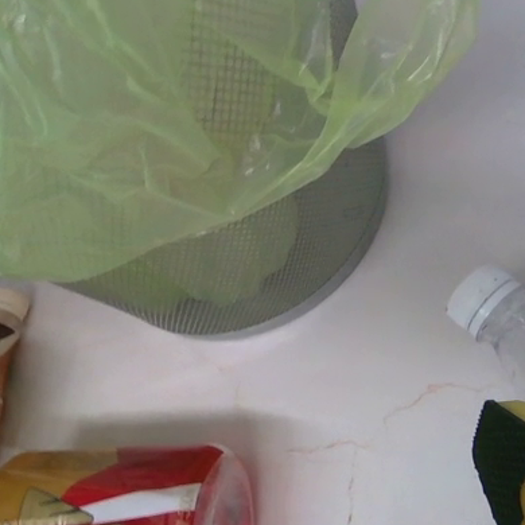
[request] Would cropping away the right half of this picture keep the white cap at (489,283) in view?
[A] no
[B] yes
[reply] [A] no
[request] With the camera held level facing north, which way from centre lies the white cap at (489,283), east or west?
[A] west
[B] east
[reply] [B] east
